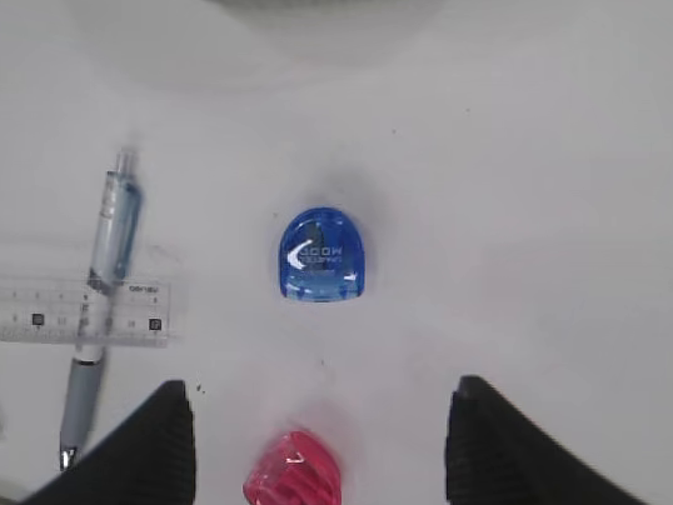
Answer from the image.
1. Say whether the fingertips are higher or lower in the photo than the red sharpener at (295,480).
In the photo, the fingertips appear higher than the red sharpener at (295,480).
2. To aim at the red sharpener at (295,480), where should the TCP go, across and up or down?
Approximately 0.8 centimetres left and 12.3 centimetres down.
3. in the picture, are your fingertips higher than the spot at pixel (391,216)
No.
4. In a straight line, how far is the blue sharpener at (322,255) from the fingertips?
Approximately 13.6 centimetres.
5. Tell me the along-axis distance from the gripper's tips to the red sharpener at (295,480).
That'd be 10.7 centimetres.
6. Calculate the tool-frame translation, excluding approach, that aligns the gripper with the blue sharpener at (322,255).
It's 0.4 centimetres right and 2.7 centimetres down.
